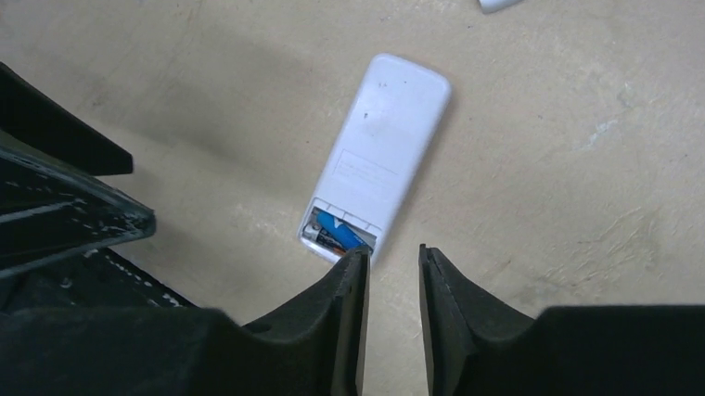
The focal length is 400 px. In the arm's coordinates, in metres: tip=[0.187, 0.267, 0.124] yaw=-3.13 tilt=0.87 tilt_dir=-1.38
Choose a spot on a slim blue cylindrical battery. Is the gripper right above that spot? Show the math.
Slim blue cylindrical battery: pixel (339, 229)
Going straight down, the gripper lands at: (432, 227)
Offset right in the image: about -0.056 m
Offset up in the image: about 0.000 m
Image right, in the arm's axes = (cos(yaw), sin(yaw)) = (cos(-3.13), sin(-3.13)) = (-1.000, -0.012)
Image up, in the arm's axes = (-sin(yaw), cos(yaw)) = (0.012, -1.000)
Move = offset right * image right + offset up * image up = -0.056 * (-1.000, -0.012) + 0.000 * (0.012, -1.000) = (0.056, 0.001) m
Target = tip + move = (0.187, 0.267) + (0.056, 0.001) = (0.243, 0.268) m
Length of the move = sqrt(0.056^2 + 0.001^2) = 0.056 m
Lined up (within 0.02 m)? 0.056 >= 0.02, so no
